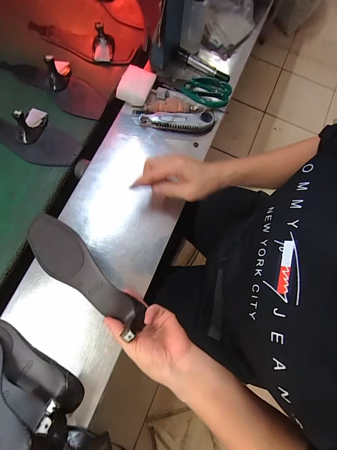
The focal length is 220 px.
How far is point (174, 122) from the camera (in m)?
0.433
